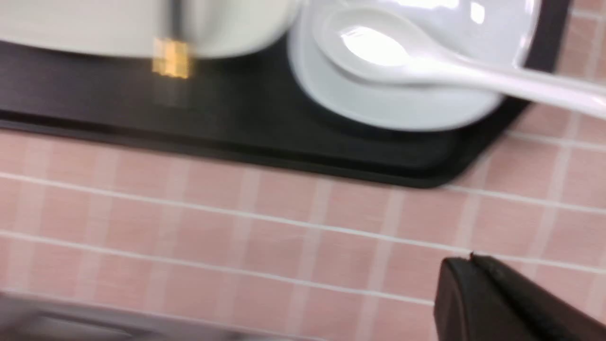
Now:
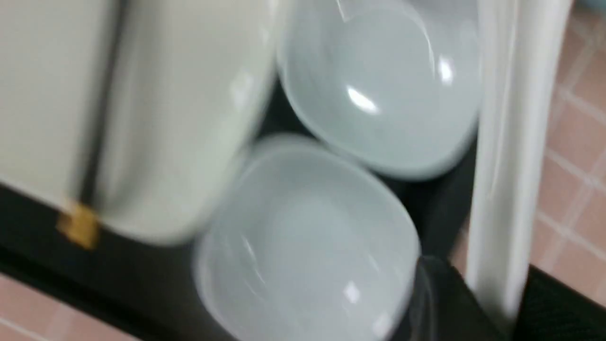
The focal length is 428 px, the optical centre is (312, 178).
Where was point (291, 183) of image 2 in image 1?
out of view
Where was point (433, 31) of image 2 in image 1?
out of view
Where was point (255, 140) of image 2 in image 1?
out of view
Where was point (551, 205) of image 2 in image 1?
out of view
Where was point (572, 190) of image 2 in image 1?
out of view
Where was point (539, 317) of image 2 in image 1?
on the gripper
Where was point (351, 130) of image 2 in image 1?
out of view
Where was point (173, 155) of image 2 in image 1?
out of view
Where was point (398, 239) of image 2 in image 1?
out of view
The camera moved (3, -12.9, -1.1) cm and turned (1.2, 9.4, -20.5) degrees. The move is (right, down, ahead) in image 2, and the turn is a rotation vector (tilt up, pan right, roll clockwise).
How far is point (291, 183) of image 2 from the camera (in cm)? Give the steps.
In image 1: out of view, so can't triangulate
Depth by eye ≈ 27.5 cm
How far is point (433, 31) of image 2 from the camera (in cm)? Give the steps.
In image 1: out of view, so can't triangulate
Depth by eye ≈ 26.7 cm
